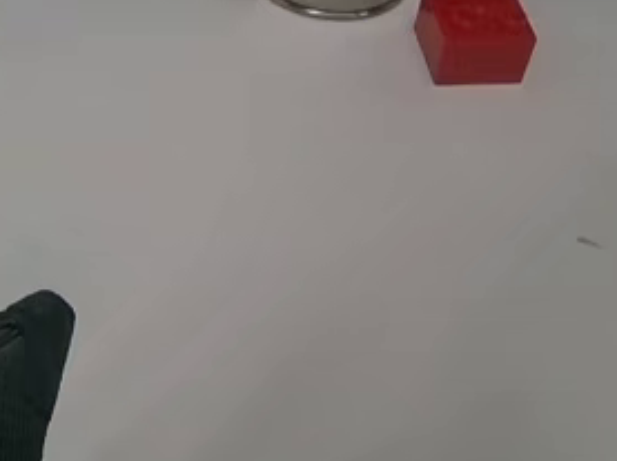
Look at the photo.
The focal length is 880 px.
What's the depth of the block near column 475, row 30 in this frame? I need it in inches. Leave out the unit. 12
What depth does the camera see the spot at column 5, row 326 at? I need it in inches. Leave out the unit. 3
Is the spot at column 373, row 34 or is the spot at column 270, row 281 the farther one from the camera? spot at column 373, row 34
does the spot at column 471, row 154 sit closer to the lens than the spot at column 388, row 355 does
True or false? False
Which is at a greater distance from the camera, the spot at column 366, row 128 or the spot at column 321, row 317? spot at column 366, row 128
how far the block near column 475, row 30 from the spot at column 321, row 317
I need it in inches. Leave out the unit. 5
